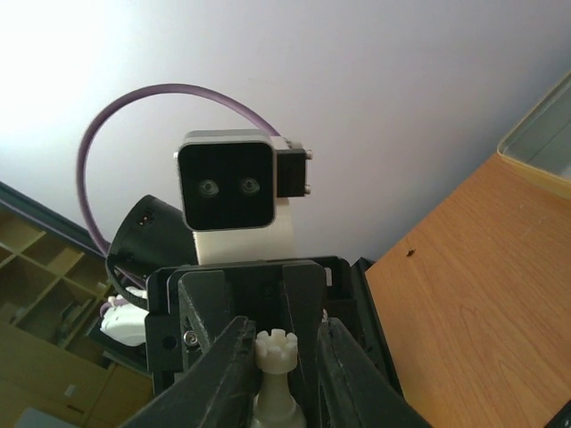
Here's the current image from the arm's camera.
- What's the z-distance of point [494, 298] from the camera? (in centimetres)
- It's about 39.4 cm away.
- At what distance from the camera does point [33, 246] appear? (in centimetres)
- The camera is 326.6 cm from point [33, 246].
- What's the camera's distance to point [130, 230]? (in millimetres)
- About 227 mm.
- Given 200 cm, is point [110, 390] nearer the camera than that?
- No
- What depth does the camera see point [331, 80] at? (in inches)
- It's 21.1 in away.
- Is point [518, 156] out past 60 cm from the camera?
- No
